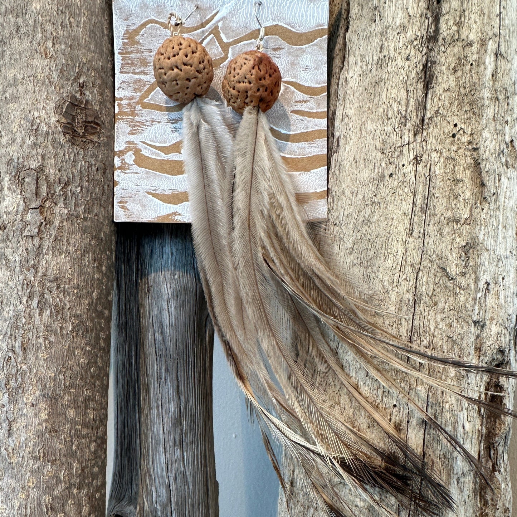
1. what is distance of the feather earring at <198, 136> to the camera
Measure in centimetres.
~22.2 centimetres
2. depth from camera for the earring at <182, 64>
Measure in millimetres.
~212 millimetres
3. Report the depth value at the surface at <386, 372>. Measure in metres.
~0.215 metres
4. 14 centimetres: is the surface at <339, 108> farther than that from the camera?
yes
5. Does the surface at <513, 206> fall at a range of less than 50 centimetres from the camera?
yes
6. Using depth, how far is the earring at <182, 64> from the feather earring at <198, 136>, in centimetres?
~2.3 centimetres
